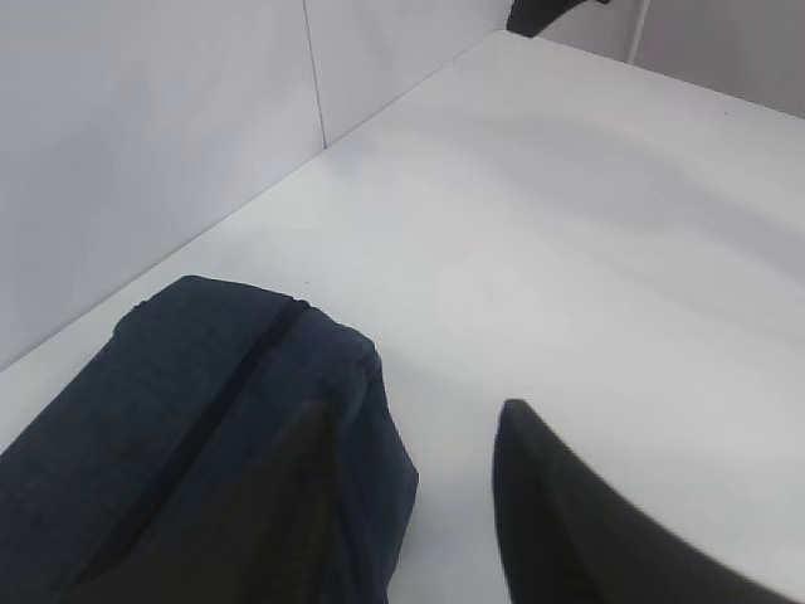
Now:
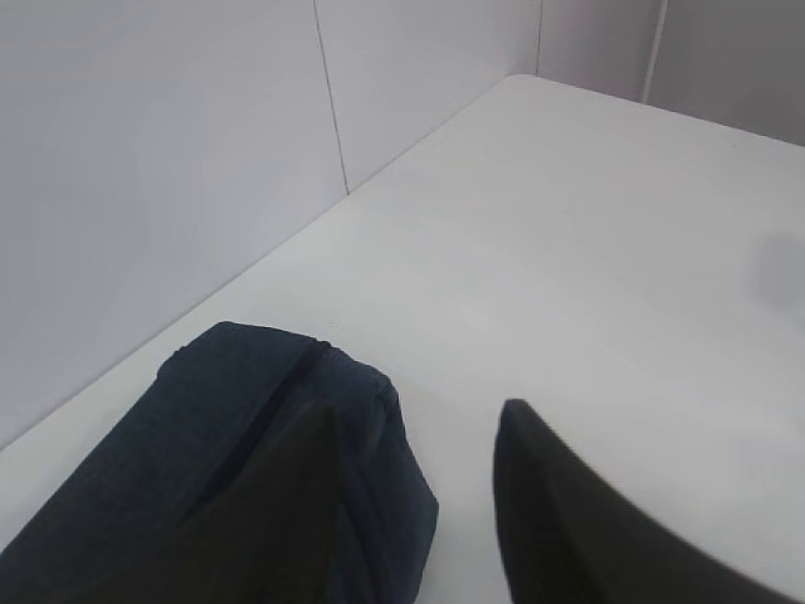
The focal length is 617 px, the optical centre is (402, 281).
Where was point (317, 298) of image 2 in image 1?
[291, 257]
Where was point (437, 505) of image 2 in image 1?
[416, 475]
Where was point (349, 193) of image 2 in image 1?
[326, 146]
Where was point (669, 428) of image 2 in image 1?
[658, 398]
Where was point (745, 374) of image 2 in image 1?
[735, 345]
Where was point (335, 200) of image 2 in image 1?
[311, 154]
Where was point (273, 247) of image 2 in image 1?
[244, 201]
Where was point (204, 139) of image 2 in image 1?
[170, 76]
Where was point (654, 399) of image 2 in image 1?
[643, 369]
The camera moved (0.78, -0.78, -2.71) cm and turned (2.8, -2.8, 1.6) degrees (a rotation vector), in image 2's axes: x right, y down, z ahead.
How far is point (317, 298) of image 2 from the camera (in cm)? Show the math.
In image 1: (291, 257)
Lens distortion: small
Corrected for the turn = (291, 257) rotated by (-2.8, 2.8, -1.6) degrees = (322, 290)
Disparity in y = 290 - 298 = -8 px, too small to triangulate
Depth by eye ~ 52.7 cm
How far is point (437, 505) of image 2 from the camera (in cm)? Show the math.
In image 1: (416, 475)
Lens distortion: small
Corrected for the turn = (416, 475) rotated by (-2.8, 2.8, -1.6) degrees = (453, 508)
Disparity in x = 453 - 437 = 16 px
Pixels from centre = 453 - 402 = 51 px
Depth = (focal length * move right - pixels from centre * move ahead) / disparity = (617 * 0.78 - 51 * (-2.71)) / 16 = (481.26 - (-138.21)) / 16 = 619.47 / 16 = 38.7 cm
